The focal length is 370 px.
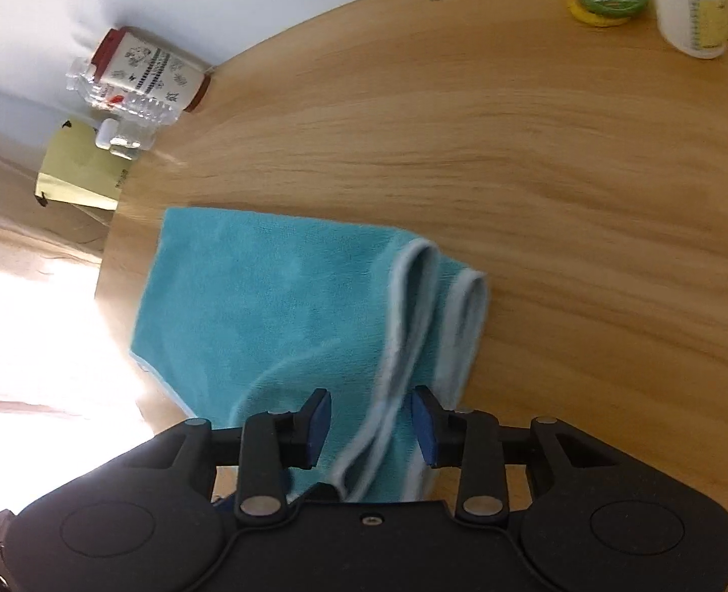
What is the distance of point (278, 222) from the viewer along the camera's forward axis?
9.55 inches

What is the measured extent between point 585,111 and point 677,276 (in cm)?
9.4

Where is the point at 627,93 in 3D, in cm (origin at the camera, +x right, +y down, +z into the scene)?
(13.5, -10.6, 13.2)

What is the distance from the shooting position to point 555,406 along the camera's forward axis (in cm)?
14.0

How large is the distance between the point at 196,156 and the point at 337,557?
0.485 meters

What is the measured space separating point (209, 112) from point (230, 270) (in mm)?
307

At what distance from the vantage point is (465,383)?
16.5cm

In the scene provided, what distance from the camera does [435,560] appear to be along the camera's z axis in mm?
43

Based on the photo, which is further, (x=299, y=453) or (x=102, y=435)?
(x=102, y=435)

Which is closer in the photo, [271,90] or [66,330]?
[271,90]

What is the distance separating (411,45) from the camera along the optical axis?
22.7 cm

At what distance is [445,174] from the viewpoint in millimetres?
196

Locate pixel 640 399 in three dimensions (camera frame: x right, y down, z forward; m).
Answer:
(0.115, 0.042, 0.117)

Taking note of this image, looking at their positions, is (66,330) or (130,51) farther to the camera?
(66,330)

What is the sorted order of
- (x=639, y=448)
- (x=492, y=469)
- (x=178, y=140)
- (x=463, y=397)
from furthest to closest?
(x=178, y=140) > (x=463, y=397) > (x=639, y=448) > (x=492, y=469)

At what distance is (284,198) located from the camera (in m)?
0.281

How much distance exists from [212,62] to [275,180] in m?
0.344

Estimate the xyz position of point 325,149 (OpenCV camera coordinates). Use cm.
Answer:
(-2.8, -11.0, 26.2)

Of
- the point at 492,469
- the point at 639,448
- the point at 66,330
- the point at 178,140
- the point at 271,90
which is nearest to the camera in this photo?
the point at 492,469

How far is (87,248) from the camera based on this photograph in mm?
1002

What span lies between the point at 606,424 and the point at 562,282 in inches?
2.58

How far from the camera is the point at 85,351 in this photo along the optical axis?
3.476 ft

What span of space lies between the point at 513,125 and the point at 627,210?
7.7 centimetres
